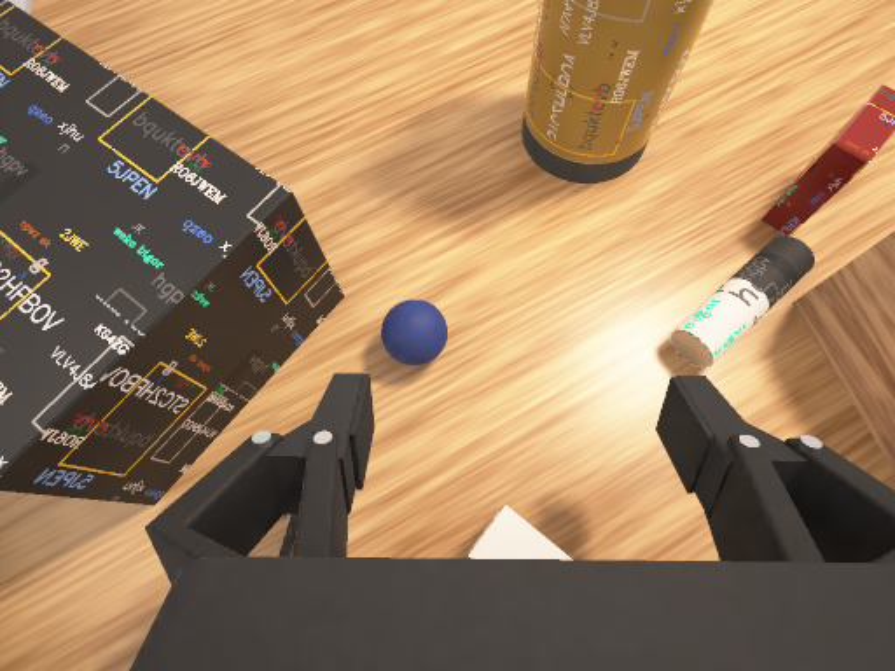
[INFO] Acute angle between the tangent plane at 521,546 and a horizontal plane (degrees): 0
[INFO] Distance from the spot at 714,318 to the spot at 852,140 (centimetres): 9
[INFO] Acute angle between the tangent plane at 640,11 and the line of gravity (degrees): 0
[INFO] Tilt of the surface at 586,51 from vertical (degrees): 0
